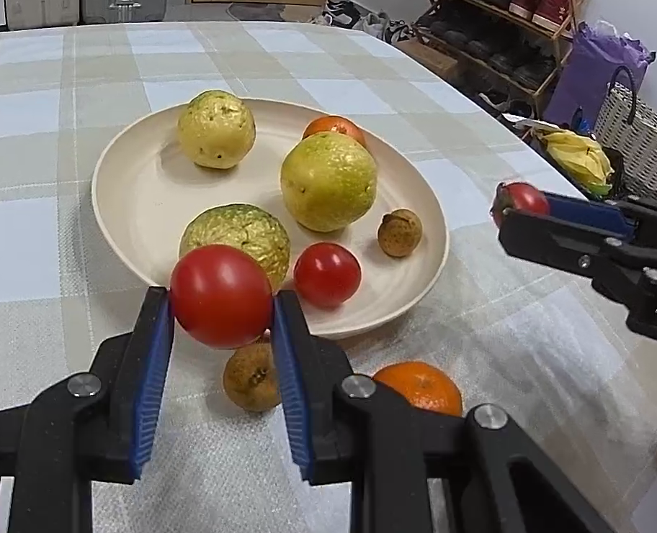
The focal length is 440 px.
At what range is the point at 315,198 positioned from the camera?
0.24 m

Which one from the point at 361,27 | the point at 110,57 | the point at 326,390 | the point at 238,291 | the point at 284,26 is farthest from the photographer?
the point at 361,27

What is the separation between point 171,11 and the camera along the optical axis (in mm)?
1882

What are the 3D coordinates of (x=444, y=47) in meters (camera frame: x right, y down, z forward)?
(0.541, -0.891, 1.688)

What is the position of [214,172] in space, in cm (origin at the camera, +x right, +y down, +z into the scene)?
(-7.8, -6.4, 29.0)

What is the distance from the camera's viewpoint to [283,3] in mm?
2362

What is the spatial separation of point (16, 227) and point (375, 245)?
223 millimetres

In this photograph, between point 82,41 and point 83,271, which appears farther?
point 82,41

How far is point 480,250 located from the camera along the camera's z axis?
317 millimetres

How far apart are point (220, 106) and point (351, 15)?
2356 mm

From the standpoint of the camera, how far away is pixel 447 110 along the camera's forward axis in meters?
0.49

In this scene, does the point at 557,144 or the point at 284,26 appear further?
the point at 557,144

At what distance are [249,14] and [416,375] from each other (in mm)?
2349

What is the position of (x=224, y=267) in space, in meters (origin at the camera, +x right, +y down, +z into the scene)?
(-0.029, 0.001, 0.124)

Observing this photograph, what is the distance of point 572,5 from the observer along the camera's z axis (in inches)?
50.11

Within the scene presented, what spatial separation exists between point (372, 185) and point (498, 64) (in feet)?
5.32

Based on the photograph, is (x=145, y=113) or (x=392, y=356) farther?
(x=145, y=113)

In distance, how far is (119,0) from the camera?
123.0 centimetres

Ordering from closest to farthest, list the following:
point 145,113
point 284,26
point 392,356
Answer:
point 392,356
point 145,113
point 284,26

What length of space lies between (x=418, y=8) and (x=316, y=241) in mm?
2315

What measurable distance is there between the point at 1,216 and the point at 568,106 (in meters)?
1.61

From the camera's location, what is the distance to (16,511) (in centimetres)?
4.4

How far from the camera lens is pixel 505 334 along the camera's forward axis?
26.5 cm
